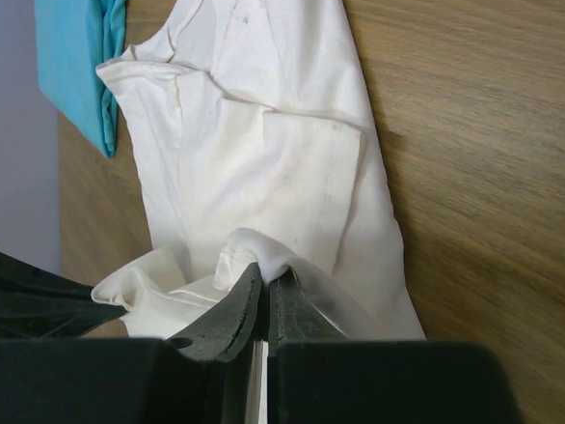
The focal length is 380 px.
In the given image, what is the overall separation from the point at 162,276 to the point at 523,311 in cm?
26.1

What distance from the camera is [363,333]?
0.16 metres

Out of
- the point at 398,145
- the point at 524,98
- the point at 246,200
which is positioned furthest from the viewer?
the point at 246,200

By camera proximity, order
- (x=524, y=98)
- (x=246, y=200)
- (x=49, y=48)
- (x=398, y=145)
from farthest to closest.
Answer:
(x=49, y=48) > (x=246, y=200) > (x=398, y=145) > (x=524, y=98)

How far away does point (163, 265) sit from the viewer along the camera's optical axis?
1.047 feet

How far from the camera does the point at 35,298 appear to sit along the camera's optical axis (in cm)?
32.1

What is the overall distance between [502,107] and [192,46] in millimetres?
233

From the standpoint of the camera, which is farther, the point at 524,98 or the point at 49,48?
the point at 49,48

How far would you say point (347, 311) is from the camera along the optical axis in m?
0.15

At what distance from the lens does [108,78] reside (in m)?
0.36

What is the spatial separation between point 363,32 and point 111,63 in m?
0.27

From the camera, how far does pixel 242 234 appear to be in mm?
164

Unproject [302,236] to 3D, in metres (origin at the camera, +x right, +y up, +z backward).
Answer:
(0.011, -0.014, -0.215)

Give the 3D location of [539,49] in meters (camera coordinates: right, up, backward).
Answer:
(0.091, 0.058, -0.135)

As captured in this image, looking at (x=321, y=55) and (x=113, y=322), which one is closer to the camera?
(x=321, y=55)

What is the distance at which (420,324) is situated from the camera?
18.0cm

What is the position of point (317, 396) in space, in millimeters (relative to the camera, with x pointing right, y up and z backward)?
(3, -15, -30)

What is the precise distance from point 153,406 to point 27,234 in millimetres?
858

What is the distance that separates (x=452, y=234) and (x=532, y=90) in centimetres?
6.3

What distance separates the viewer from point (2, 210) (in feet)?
2.27

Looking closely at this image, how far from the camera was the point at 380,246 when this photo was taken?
182 mm

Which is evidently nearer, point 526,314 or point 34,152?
point 526,314
